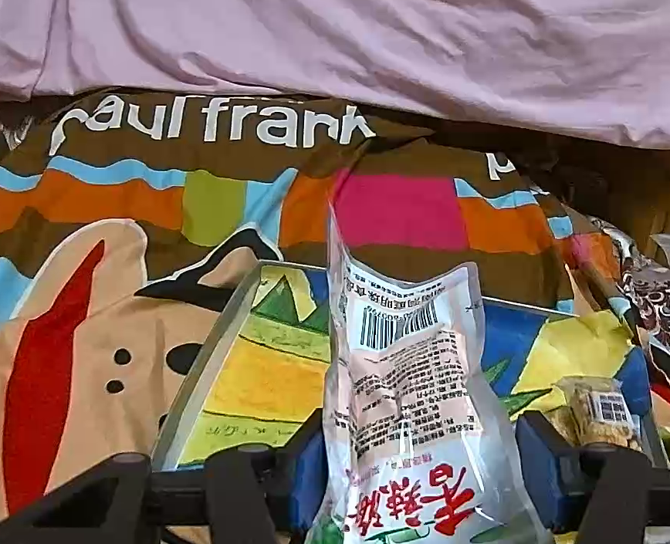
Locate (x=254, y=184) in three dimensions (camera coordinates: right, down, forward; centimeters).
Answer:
(-8.3, -8.9, 57.6)

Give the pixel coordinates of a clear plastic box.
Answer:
[208,358]

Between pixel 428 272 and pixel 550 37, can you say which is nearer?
pixel 428 272

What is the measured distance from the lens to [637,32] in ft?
1.92

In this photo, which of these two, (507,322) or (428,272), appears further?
(428,272)

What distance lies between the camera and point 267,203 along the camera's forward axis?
55.4cm

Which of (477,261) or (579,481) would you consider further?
(477,261)

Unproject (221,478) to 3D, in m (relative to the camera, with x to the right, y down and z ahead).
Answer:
(-0.020, 0.035, 0.092)

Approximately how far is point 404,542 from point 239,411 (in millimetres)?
327

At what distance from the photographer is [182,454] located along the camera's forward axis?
380 mm

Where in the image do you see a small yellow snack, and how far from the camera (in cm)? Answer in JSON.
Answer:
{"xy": [601, 412], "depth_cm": 35.8}

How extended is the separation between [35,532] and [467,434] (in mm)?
90

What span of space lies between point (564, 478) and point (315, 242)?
46.4cm

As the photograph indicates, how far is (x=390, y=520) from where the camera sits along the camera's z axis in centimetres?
11.2

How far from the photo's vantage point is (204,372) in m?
0.43

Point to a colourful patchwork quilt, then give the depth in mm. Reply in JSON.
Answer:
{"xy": [37, 289], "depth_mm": 441}

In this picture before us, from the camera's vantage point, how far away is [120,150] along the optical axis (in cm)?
57.0

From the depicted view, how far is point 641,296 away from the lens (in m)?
0.57

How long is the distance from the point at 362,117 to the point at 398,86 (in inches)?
2.98

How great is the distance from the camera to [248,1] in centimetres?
68.7
